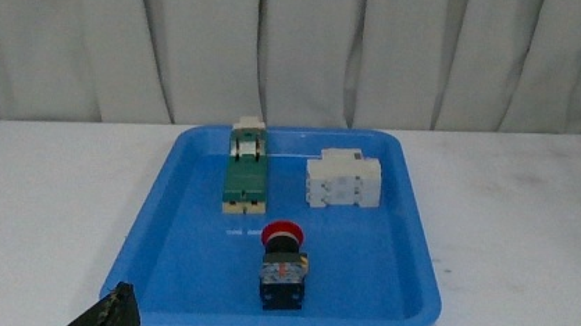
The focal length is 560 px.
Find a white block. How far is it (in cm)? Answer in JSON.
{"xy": [342, 179], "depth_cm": 58.5}
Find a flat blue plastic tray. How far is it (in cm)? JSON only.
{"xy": [273, 325], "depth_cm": 41.2}
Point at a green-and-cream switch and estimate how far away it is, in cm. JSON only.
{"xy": [246, 185], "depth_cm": 57.2}
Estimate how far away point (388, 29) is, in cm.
65.0
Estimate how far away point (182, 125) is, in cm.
73.6
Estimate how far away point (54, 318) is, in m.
0.447
